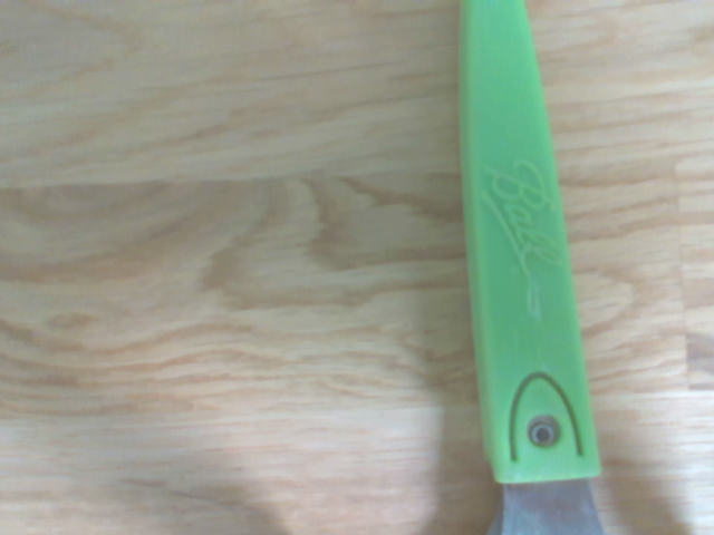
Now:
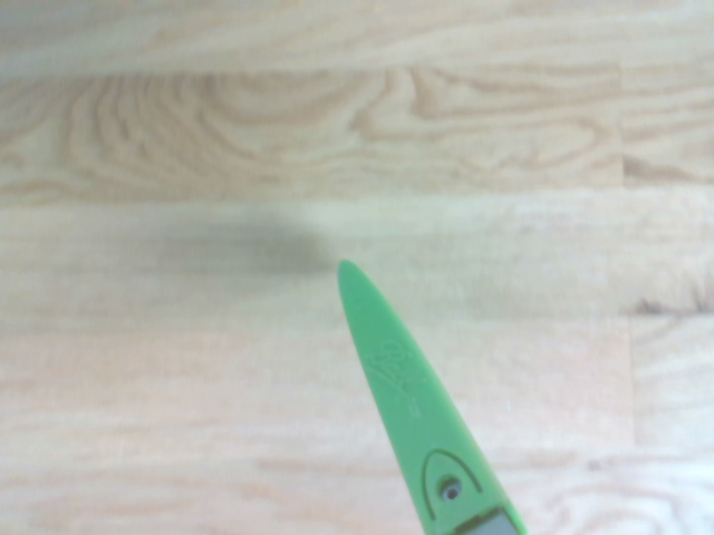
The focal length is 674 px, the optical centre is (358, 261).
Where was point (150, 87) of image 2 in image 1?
out of view
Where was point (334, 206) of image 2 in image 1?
[174, 430]
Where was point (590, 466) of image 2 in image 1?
out of view
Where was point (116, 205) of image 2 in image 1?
out of view
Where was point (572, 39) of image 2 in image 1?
[593, 131]
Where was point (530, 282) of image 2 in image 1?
out of view
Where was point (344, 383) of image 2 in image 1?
out of view
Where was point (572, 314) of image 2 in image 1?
out of view
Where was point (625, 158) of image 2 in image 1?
[690, 340]
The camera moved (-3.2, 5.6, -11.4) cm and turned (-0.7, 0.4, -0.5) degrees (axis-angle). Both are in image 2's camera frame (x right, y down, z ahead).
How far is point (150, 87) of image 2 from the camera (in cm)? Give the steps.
Same point in image 1: out of view, so can't triangulate
Depth ~ 26.3 cm
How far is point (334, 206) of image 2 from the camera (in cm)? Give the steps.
Same point in image 1: (174, 430)
Lens distortion: small
Corrected for the turn = (174, 430) rotated by (0.7, -0.4, 0.5) degrees = (168, 420)
Parallax in y = 420 - 206 = 214 px
Pixels from centre = 420 - 261 = 159 px
Depth = (focal length * move down - pixels from centre * move ahead) / parallax = (674 * 5.6 - 159 * (-11.4)) / 214 = (3774.4 - (-1812.6)) / 214 = 5587 / 214 = 26.1 cm
